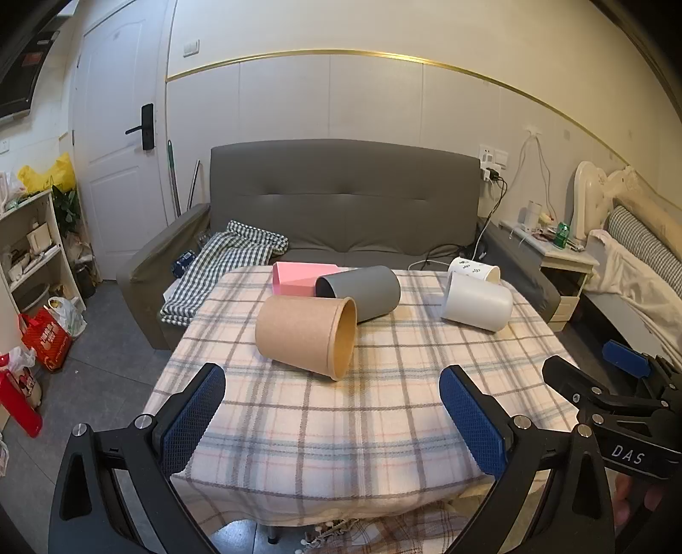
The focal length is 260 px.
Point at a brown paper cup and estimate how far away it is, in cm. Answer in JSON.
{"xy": [305, 337], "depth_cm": 23.8}
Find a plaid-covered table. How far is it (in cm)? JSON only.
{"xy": [324, 426], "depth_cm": 22.6}
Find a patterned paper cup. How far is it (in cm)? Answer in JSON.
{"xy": [473, 269], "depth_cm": 39.8}
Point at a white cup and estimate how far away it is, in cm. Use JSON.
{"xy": [478, 307], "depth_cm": 32.5}
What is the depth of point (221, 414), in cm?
22.8
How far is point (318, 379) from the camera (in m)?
0.276
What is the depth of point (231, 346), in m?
0.312
